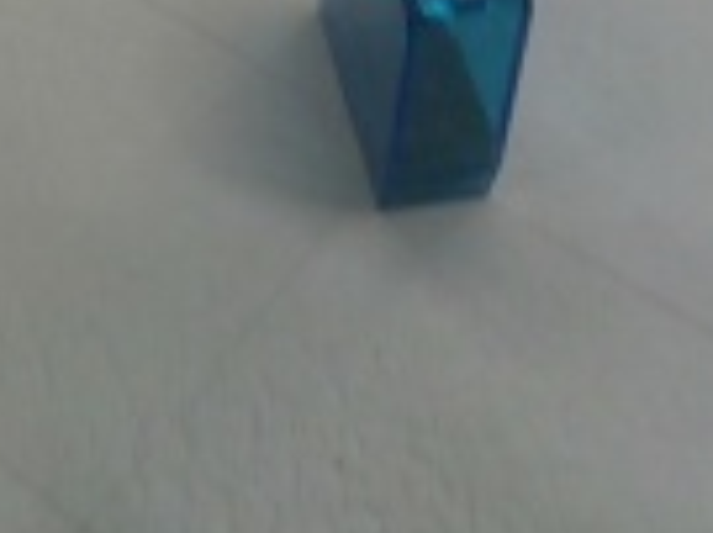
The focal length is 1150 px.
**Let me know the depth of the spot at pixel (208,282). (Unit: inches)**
Maybe 8.2 in.

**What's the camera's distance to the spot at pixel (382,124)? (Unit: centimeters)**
20.1 cm, roughly.

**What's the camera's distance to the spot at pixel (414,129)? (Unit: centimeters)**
It's 19.6 cm away.

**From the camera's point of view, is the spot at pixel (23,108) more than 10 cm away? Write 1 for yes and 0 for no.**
1

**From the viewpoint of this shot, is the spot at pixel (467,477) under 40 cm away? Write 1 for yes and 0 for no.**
1

